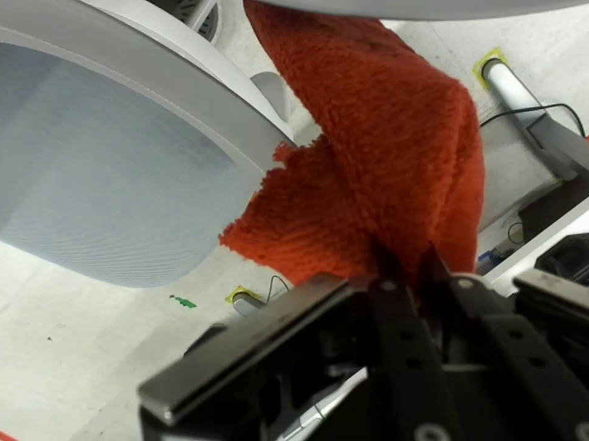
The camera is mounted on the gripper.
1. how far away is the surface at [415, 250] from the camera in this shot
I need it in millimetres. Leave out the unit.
144
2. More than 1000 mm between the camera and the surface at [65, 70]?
No.
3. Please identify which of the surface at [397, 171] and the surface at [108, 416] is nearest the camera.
surface at [397, 171]
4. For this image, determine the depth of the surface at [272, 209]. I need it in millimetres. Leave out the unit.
168
